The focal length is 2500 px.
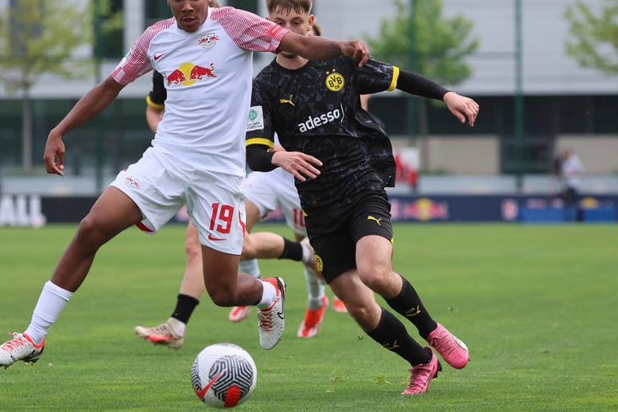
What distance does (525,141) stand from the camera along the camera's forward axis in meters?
71.6

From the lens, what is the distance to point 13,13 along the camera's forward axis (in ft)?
226

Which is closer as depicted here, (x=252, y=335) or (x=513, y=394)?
(x=513, y=394)

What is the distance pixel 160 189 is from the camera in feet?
44.4

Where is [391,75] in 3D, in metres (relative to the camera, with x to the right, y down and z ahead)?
(0.47, -0.74, 14.17)

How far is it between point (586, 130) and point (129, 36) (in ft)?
54.3

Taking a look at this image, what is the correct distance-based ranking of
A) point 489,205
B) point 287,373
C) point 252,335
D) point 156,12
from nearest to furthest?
point 287,373 < point 252,335 < point 489,205 < point 156,12

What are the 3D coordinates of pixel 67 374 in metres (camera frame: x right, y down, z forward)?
(-1.48, 1.04, 15.38)

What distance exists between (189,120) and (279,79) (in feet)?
2.73

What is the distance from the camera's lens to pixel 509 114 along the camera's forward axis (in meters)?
69.4

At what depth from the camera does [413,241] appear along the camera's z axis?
46.5 meters

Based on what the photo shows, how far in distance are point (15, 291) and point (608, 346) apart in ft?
34.3

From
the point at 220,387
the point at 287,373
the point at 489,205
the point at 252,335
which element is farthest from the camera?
the point at 489,205

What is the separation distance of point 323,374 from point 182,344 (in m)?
3.29

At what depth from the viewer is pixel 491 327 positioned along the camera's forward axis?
21.1 m

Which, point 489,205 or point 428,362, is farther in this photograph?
point 489,205

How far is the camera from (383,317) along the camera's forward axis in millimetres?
13821

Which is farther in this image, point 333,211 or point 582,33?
point 582,33

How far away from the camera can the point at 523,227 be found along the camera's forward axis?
56.6 m

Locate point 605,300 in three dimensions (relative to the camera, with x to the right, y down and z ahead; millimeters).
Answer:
(3054, 969, 25806)

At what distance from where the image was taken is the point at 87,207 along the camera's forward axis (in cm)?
5989

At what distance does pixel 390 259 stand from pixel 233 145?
1.09 metres

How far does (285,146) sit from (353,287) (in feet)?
3.32
